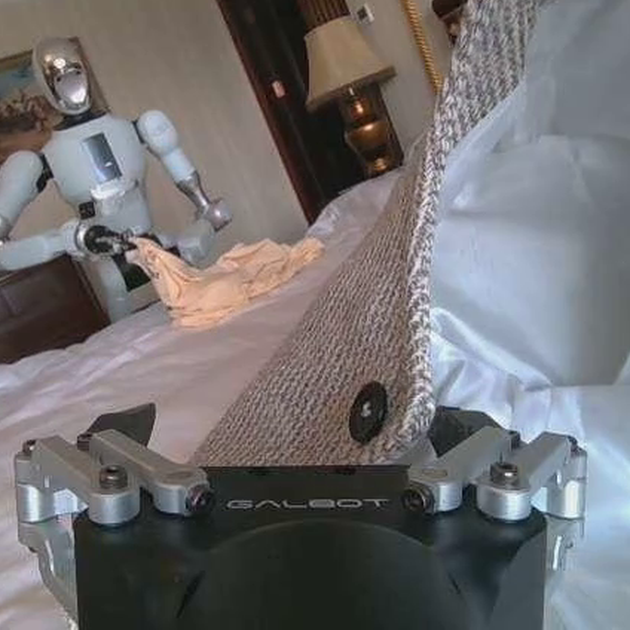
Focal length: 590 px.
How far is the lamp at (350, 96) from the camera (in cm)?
258.9
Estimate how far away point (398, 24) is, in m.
2.589
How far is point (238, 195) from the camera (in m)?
3.875
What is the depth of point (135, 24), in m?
3.604
